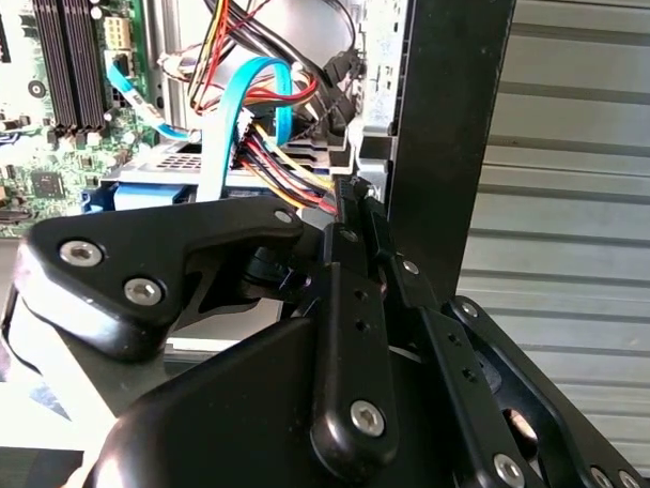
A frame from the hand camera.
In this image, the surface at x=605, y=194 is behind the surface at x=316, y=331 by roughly 29 cm.
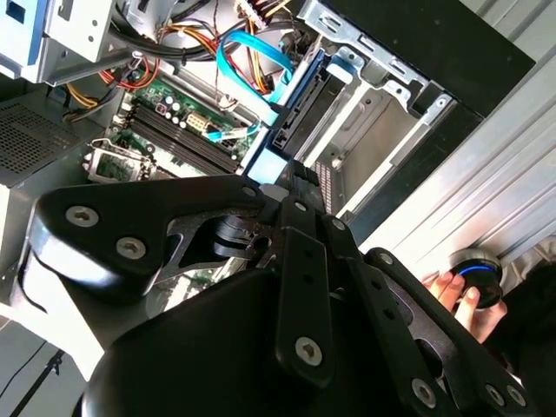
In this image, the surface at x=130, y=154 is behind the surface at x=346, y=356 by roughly 34 cm.
